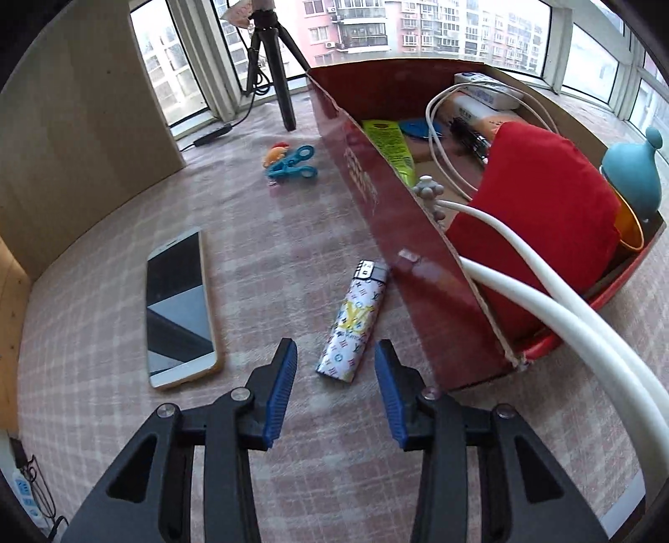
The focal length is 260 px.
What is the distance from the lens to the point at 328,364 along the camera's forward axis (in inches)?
5.66

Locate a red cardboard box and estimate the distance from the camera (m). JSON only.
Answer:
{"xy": [422, 293], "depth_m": 0.120}

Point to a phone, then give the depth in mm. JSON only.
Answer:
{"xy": [180, 305], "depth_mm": 179}

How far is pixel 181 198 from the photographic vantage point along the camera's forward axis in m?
0.265

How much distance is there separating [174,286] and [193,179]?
172 millimetres

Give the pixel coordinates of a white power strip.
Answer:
(29,497)

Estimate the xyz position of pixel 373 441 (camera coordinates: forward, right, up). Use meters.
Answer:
(0.127, 0.022, -0.096)

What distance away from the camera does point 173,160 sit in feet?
0.949

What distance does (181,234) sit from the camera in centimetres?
23.3

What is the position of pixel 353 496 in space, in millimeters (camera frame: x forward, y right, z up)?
(110, 11, -129)

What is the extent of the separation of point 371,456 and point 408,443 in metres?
0.080

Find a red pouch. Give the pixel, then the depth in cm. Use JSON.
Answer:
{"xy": [544, 201], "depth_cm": 9.1}

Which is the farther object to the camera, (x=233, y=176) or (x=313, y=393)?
(x=233, y=176)

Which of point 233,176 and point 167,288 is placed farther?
point 233,176

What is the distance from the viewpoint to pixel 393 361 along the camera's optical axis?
3.90 inches

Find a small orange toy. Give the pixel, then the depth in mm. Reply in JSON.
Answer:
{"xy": [276, 153], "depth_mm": 245}

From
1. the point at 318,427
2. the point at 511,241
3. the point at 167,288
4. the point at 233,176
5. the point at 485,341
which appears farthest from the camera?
the point at 233,176

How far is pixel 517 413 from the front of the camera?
6.0 cm

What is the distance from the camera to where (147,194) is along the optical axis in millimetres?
293

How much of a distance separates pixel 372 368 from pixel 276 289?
0.290ft

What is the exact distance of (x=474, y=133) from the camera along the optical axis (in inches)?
8.26

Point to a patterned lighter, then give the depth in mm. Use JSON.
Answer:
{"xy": [353, 322], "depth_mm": 153}

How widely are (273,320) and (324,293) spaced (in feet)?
0.134
